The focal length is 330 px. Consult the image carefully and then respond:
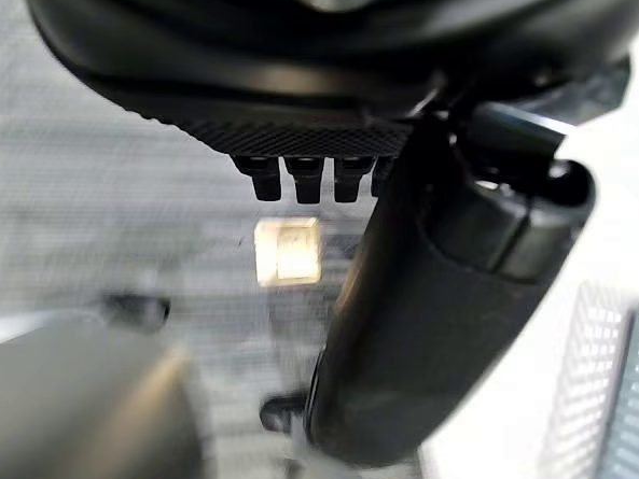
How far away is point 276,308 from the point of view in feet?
1.985

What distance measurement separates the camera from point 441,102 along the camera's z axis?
0.054m

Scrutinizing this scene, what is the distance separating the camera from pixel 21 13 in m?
0.579

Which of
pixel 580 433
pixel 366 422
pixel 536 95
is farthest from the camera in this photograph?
pixel 580 433

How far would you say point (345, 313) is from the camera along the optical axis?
0.223 ft

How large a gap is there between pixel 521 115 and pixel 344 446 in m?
0.078

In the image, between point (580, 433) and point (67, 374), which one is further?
point (580, 433)

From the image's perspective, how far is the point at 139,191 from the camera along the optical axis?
578 mm

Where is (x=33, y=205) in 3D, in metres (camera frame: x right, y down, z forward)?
(-0.467, -0.056, 0.548)

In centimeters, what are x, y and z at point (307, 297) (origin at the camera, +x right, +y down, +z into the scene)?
(-2.1, 11.2, 62.0)

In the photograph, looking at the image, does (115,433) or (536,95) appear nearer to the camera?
(536,95)

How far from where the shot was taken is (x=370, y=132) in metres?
0.068

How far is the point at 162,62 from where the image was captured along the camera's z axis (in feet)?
0.169

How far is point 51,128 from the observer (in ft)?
1.855

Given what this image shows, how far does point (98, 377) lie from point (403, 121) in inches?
3.64

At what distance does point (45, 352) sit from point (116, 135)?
1.977 feet

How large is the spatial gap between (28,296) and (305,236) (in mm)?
462

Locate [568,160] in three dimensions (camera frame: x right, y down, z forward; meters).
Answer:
(0.040, -0.012, 0.051)

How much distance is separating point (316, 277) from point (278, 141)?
558mm

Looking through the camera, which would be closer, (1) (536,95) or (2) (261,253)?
(1) (536,95)

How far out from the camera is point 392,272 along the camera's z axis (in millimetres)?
57

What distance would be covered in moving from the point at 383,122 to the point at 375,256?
0.083 ft

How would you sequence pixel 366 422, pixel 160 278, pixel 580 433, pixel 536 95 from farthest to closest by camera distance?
1. pixel 160 278
2. pixel 580 433
3. pixel 366 422
4. pixel 536 95
